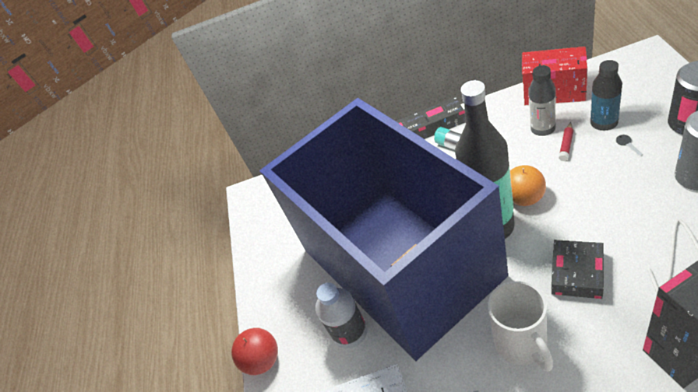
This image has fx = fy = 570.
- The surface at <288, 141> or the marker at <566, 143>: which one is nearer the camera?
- That's the marker at <566, 143>.
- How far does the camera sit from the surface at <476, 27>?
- About 1.371 meters.
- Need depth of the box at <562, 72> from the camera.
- 1.051 meters from the camera.
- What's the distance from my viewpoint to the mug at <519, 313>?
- The camera is 0.835 meters from the mug at <519, 313>.
